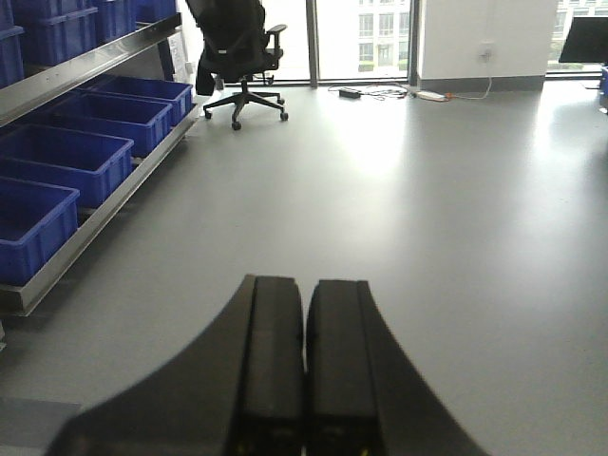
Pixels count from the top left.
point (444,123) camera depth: 302 cm.
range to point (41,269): 150 cm.
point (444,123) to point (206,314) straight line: 212 cm.
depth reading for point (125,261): 188 cm.
